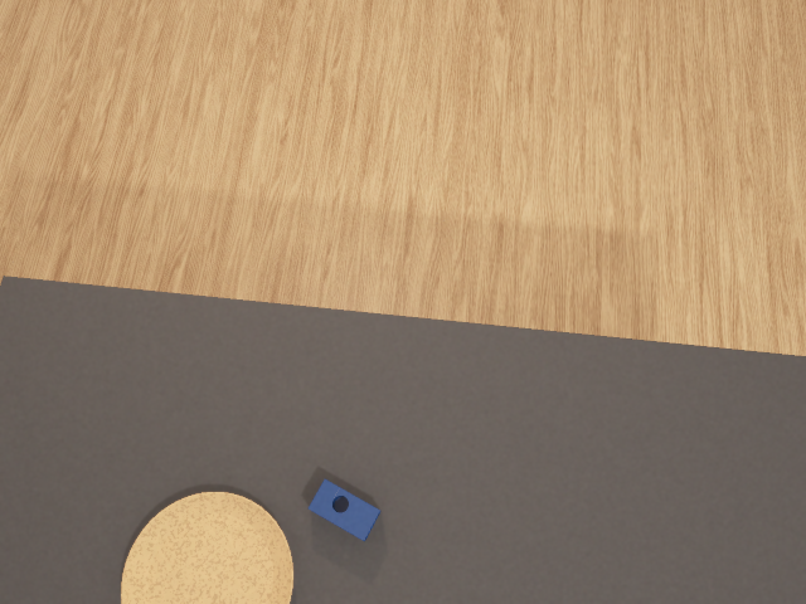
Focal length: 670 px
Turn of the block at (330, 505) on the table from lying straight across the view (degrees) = 28
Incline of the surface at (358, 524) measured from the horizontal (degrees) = 0
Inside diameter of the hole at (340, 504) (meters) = 0.017
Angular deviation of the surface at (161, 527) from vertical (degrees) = 61
